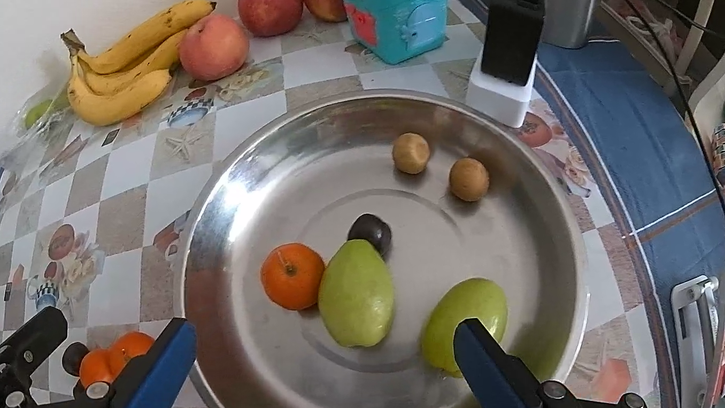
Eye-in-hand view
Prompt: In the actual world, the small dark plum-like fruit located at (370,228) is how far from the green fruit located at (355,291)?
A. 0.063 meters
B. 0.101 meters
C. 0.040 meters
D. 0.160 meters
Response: C

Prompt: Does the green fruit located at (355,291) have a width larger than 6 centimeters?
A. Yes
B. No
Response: B

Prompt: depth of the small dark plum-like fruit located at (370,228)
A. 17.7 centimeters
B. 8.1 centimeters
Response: A

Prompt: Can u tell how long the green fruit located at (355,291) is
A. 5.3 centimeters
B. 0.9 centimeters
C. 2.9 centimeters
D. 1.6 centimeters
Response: A

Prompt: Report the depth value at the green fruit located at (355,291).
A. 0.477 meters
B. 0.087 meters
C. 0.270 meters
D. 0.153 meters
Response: D

